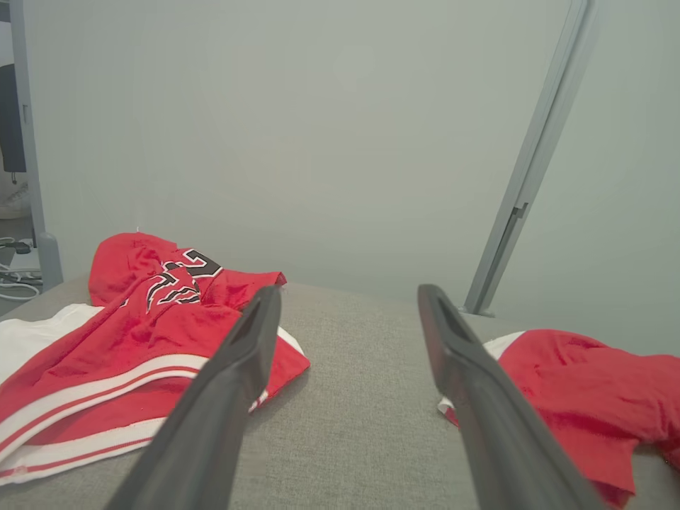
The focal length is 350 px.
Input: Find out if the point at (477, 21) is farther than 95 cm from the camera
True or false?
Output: false
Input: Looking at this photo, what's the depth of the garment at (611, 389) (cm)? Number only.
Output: 28.8
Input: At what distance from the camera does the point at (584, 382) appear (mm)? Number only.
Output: 302
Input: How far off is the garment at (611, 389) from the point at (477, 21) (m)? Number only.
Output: 0.604
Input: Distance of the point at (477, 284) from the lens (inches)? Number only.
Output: 31.1
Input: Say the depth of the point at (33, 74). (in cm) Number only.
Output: 63.7
